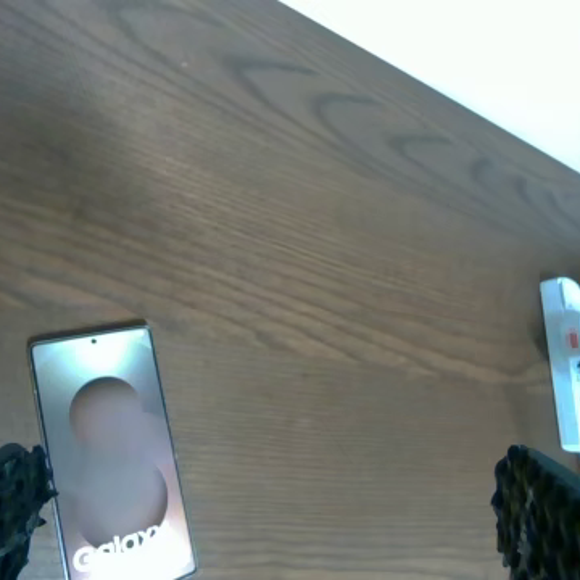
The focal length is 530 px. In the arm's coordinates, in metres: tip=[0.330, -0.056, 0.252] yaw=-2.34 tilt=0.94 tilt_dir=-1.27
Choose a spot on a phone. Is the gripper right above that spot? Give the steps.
Phone: pixel (120, 514)
Spot straight below the gripper: (22, 469)
Gap right in the picture ≈ 0.058 m
Gap up in the picture ≈ -0.026 m
Picture right, in the arm's axes = (cos(yaw), sin(yaw)) = (cos(-2.34), sin(-2.34)) = (-0.696, -0.718)
Picture up, in the arm's axes = (-sin(yaw), cos(yaw)) = (0.718, -0.696)
Move = gap right × picture right + gap up × picture up = 0.058 × (-0.696, -0.718) + (-0.026) × (0.718, -0.696) = (-0.059, -0.024) m
Target = tip + move = (0.330, -0.056) + (-0.059, -0.024) = (0.271, -0.080) m
Length of the move = √((-0.059)² + (-0.024)²) = 0.064 m
Lined up (within 0.02 m)? 0.064 ≥ 0.02, so no
